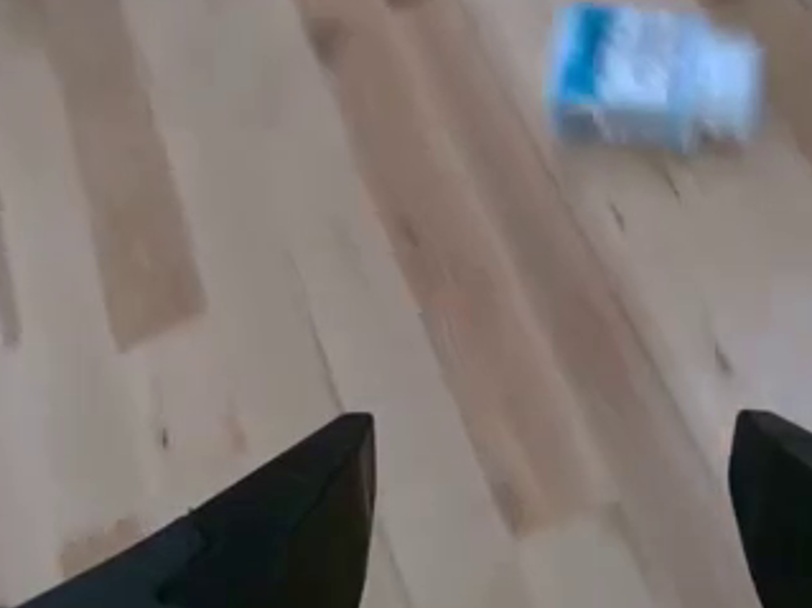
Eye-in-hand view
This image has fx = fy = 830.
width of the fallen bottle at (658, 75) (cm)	5
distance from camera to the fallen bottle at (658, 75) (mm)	331
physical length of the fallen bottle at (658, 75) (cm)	8
